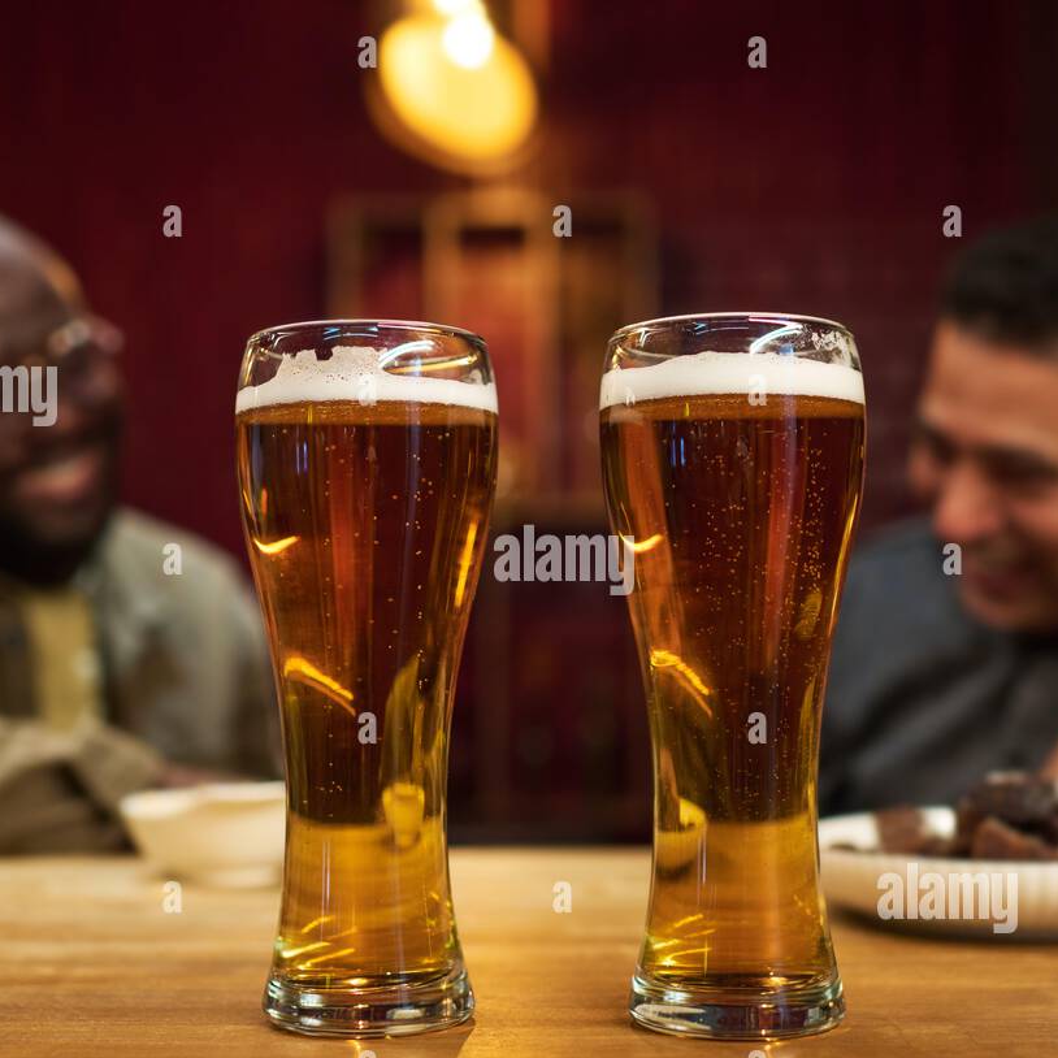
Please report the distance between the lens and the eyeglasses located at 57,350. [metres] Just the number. 1.58
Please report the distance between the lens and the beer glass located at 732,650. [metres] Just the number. 0.74
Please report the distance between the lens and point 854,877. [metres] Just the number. 0.90
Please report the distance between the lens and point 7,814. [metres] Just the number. 1.28
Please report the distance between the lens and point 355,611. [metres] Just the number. 0.73
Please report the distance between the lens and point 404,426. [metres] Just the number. 0.73
